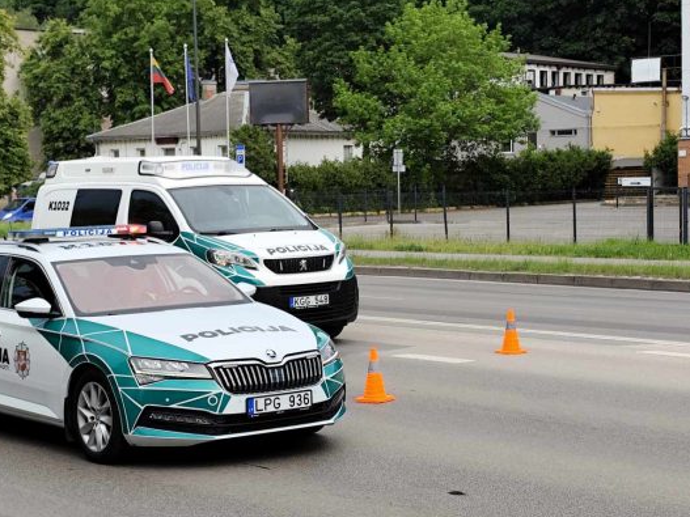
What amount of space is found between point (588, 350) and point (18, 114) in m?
58.5

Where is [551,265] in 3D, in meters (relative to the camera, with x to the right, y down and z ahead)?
(4.20, 0.13, 28.45)

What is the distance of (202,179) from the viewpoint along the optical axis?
17.0 metres

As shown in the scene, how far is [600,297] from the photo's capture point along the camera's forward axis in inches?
915

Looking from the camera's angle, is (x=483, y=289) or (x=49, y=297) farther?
(x=483, y=289)

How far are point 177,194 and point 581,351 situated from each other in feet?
16.9

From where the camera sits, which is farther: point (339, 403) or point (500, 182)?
point (500, 182)

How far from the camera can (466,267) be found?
29533 millimetres

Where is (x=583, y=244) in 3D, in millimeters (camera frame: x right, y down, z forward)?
(5487, -333, 32245)

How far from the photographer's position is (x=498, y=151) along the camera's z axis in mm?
72305

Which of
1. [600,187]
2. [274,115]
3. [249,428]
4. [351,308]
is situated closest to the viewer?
[249,428]

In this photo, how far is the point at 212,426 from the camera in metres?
8.97

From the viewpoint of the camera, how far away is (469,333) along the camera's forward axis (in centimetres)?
1702

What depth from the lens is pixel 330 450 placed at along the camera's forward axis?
9.69 m

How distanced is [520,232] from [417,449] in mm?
30156

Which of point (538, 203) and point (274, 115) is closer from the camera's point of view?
point (274, 115)

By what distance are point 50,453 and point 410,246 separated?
25.2 m

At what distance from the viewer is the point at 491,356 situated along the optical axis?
1460cm

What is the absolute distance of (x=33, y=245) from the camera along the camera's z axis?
35.7ft

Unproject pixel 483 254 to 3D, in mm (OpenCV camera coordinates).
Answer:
(3232, -92, 32564)

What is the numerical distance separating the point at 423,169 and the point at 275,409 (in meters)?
61.2

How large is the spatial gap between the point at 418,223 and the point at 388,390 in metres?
30.2

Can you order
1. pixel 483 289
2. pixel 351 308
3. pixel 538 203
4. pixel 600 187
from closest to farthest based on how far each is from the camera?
1. pixel 351 308
2. pixel 483 289
3. pixel 538 203
4. pixel 600 187
